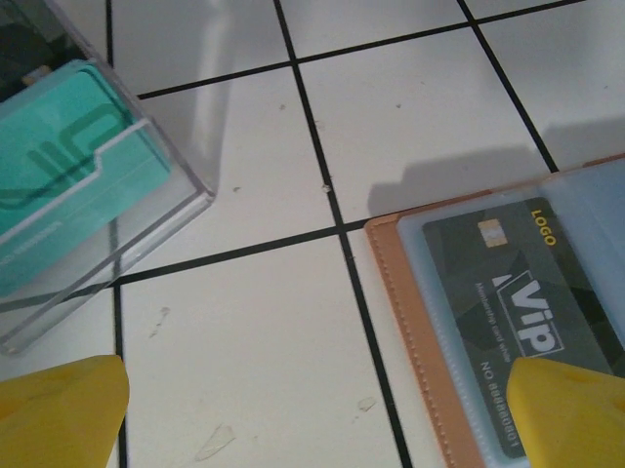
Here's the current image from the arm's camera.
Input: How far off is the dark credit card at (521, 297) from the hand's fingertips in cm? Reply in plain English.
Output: Approximately 9 centimetres.
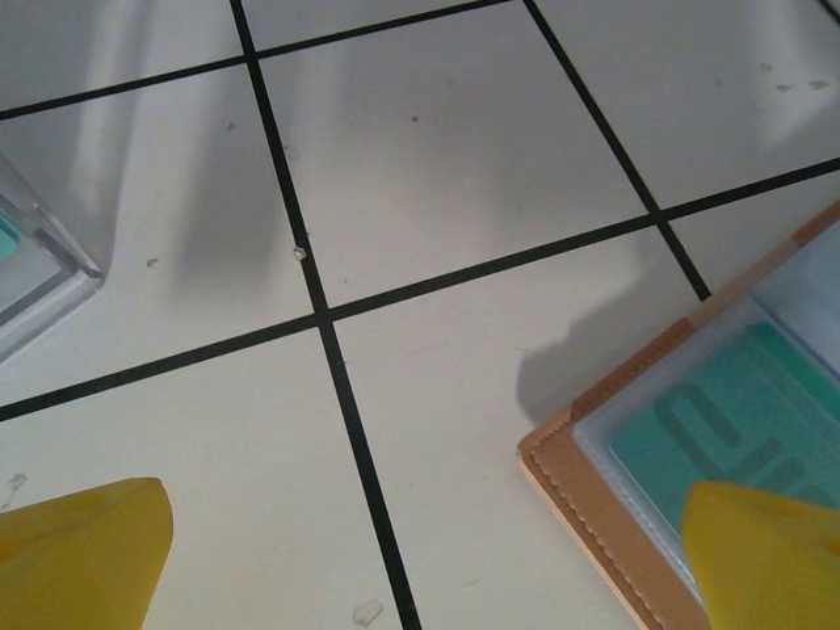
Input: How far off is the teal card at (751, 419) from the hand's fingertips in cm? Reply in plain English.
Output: Approximately 8 centimetres.
